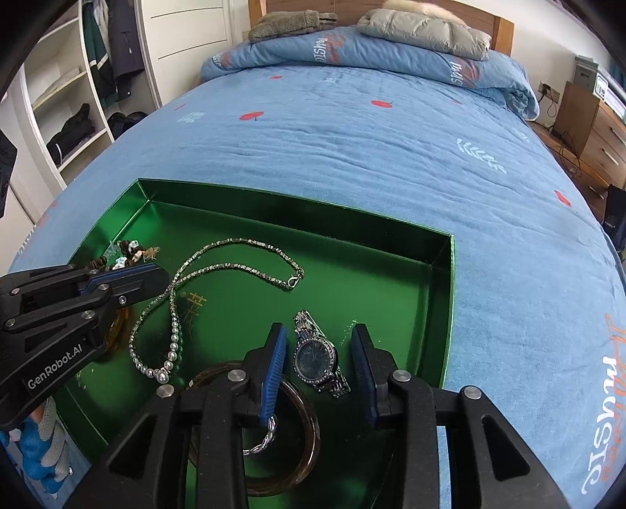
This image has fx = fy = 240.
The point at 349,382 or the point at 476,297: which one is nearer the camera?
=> The point at 349,382
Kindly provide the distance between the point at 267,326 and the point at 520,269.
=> 21.3 cm
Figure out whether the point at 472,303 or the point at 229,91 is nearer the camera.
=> The point at 472,303
